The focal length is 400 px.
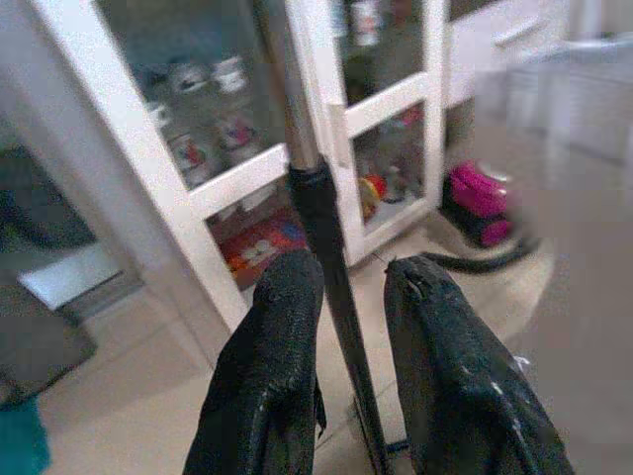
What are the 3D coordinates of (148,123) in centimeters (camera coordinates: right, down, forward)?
(-25.9, -17.2, 60.7)

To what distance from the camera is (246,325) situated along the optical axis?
2.79 inches

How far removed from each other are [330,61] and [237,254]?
0.446 m

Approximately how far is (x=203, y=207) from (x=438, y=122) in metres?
0.598

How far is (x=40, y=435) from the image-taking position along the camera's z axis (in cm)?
88.6

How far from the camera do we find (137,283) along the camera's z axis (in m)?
1.164

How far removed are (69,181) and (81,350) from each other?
15.92 inches

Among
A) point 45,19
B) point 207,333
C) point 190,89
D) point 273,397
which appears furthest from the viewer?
point 207,333

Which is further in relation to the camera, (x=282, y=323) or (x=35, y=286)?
(x=35, y=286)

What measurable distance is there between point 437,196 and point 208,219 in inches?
26.48

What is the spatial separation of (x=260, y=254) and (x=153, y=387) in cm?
38.8

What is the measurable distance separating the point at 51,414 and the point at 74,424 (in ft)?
0.249

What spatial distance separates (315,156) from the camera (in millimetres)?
221

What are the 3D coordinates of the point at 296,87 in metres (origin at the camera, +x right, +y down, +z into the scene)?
(-0.011, -0.069, 0.187)

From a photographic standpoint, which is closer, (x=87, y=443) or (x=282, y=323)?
(x=282, y=323)

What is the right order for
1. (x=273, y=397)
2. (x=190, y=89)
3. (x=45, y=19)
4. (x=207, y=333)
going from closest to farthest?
(x=273, y=397) < (x=45, y=19) < (x=190, y=89) < (x=207, y=333)

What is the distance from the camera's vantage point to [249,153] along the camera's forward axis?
0.765 metres

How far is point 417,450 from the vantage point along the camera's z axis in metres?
0.073

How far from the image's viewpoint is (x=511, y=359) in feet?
0.207

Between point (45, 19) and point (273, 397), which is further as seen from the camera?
point (45, 19)

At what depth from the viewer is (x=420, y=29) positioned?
82.8 centimetres

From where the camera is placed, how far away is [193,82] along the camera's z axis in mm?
683

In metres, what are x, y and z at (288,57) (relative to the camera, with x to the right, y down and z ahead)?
(-0.014, -0.079, 0.177)
